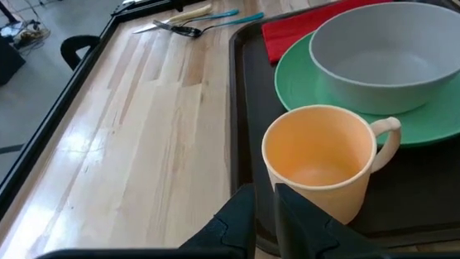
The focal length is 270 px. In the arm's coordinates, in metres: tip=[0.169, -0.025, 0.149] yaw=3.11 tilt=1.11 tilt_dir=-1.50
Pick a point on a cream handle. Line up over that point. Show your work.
Cream handle: pixel (389, 124)
Going straight down, the gripper lands: below the image
Gap right in the image ≈ 0.095 m
Gap up in the image ≈ 0.102 m
Image right, in the arm's axes = (cos(yaw), sin(yaw)) = (cos(3.11), sin(3.11)) = (-1.000, 0.032)
Image up, in the arm's axes = (-sin(yaw), cos(yaw)) = (-0.032, -1.000)
Move = gap right · image right + gap up · image up = 0.095 · (-1.000, 0.032) + 0.102 · (-0.032, -1.000) = (-0.098, -0.099) m
New position = tip + move = (0.169, -0.025) + (-0.098, -0.099) = (0.071, -0.124) m
Length of the move = √((-0.098)² + (-0.099)²) = 0.139 m
Lined up to begin with (within 0.02 m)? 0.139 ≥ 0.02, so no
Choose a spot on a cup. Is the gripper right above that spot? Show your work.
Cup: pixel (319, 147)
Going straight down, the gripper lands: below the image
Gap right in the image ≈ 0.042 m
Gap up in the image ≈ 0.116 m
Image right, in the arm's axes = (cos(yaw), sin(yaw)) = (cos(3.11), sin(3.11)) = (-1.000, 0.032)
Image up, in the arm's axes = (-sin(yaw), cos(yaw)) = (-0.032, -1.000)
Move = gap right · image right + gap up · image up = 0.042 · (-1.000, 0.032) + 0.116 · (-0.032, -1.000) = (-0.046, -0.115) m
New position = tip + move = (0.169, -0.025) + (-0.046, -0.115) = (0.123, -0.140) m
Length of the move = √((-0.046)² + (-0.115)²) = 0.124 m
Lined up (within 0.02 m)? 0.124 ≥ 0.02, so no
